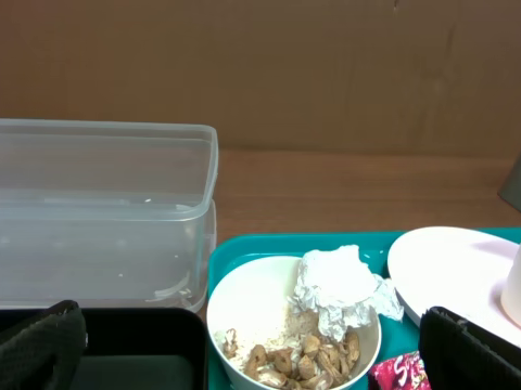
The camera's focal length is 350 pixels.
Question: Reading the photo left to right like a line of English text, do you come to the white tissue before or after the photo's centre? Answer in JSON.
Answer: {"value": "after"}

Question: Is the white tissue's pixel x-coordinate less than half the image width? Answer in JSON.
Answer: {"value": "no"}

